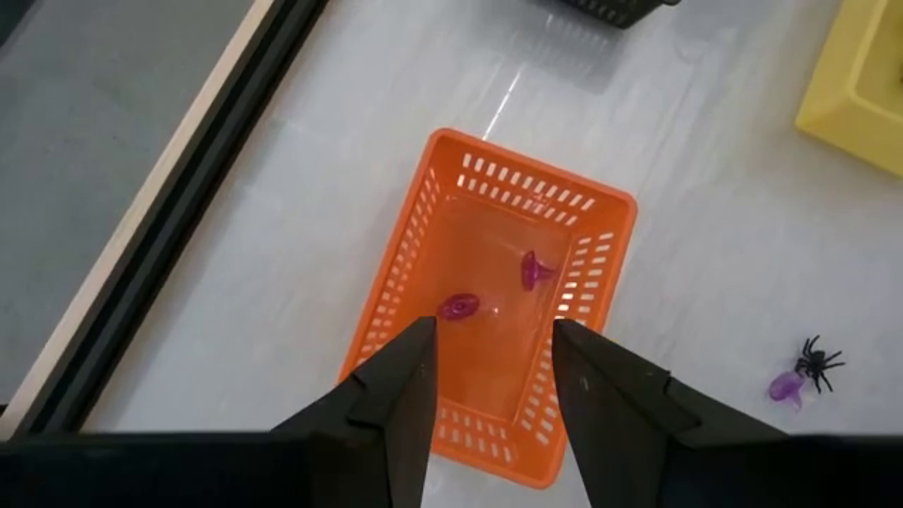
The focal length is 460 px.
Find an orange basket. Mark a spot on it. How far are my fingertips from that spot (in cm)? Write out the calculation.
Where the fingertips would meet: at (497, 338), depth: about 11.0 cm
Orange basket: at (493, 318), depth: about 27.8 cm
Forward = object depth - fingertip depth = 27.8 - 11.0 = 16.8 cm
Right of the fingertips: about 1.3 cm
Down from the fingertips: about 1.7 cm
Total distance = sqrt(forward^2 + right^2 + down^2) = sqrt(16.8^2 + 1.3^2 + 1.7^2) = 16.9 cm
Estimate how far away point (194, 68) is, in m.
1.159
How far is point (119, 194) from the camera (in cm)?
111.1
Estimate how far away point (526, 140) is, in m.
0.296
